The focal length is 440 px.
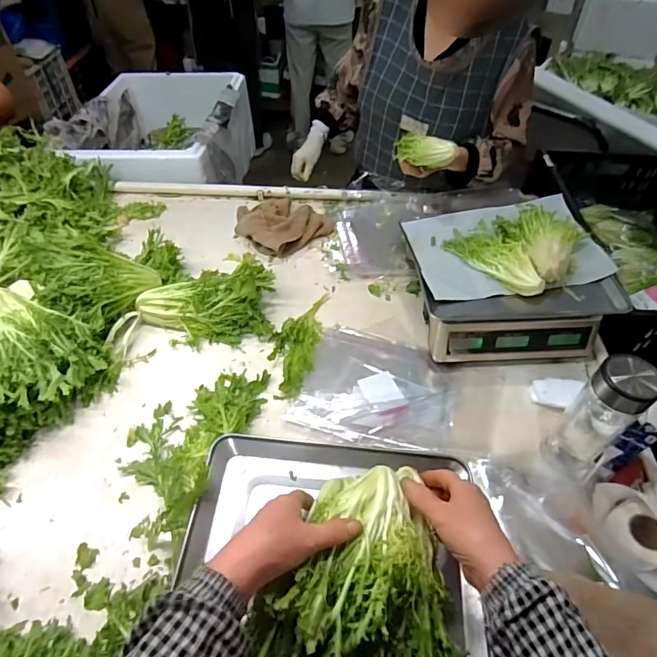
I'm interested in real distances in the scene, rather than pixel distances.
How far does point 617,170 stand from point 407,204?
0.606 meters

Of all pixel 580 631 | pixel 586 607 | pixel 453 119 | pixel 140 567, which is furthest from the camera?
pixel 453 119

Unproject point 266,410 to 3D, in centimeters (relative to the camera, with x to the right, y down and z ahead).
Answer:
(-10.3, 13.6, 72.9)

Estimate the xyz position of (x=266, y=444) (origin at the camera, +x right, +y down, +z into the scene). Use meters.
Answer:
(-0.081, 0.151, 0.572)

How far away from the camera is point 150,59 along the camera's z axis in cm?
239.9

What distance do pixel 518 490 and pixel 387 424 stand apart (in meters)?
0.206

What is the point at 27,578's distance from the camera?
0.570 meters

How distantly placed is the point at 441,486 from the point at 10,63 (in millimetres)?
2090

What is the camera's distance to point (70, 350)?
712mm

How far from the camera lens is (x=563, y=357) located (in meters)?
0.773

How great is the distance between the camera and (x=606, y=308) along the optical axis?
713mm

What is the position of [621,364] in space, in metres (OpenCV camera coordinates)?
(0.354, 0.043, 0.533)

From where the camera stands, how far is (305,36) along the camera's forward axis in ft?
7.813

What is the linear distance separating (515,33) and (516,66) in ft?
0.198

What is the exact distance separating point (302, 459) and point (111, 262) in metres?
0.525

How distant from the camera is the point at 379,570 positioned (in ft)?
1.354

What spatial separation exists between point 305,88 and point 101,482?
251.0cm

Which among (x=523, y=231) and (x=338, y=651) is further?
(x=523, y=231)

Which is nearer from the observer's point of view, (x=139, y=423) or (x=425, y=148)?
(x=139, y=423)

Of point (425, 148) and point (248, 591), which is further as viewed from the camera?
point (425, 148)

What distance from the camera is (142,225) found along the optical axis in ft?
3.480

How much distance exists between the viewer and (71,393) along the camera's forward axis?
2.371 feet

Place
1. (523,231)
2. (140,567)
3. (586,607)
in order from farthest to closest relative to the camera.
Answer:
(523,231), (140,567), (586,607)
